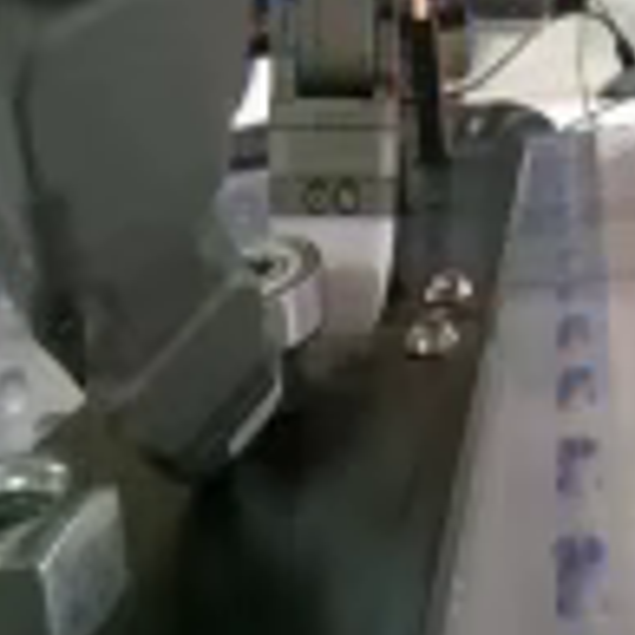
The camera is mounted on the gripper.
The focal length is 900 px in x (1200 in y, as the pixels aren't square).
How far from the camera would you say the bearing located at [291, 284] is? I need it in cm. 14.0 centimetres.
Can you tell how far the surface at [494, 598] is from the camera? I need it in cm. 10.4 centimetres.
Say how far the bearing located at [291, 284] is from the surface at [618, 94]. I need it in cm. 90.6 centimetres.
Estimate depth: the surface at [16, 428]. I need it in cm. 18.2 centimetres.
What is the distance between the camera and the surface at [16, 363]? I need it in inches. 8.7 inches.
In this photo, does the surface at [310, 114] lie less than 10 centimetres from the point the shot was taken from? No.
